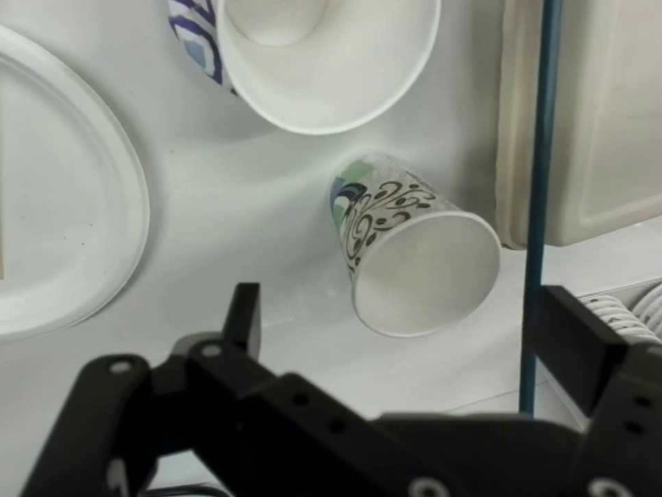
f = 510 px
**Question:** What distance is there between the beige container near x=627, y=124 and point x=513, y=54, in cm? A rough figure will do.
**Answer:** Measured point to point, the beige container near x=627, y=124 and point x=513, y=54 are 8 centimeters apart.

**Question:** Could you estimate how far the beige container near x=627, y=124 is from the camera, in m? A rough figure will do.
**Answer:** Along the camera's viewing axis, the beige container near x=627, y=124 is 0.31 meters out.

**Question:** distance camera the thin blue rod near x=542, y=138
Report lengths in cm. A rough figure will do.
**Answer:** The z-distance from the camera to the thin blue rod near x=542, y=138 is 27 centimeters.

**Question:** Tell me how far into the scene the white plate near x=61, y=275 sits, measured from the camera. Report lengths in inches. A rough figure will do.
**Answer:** The depth of the white plate near x=61, y=275 is 14 inches.

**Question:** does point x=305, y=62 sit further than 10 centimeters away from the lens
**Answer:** Yes.

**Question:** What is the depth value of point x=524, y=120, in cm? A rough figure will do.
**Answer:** In camera coordinates, point x=524, y=120 has a depth of 32 centimeters.

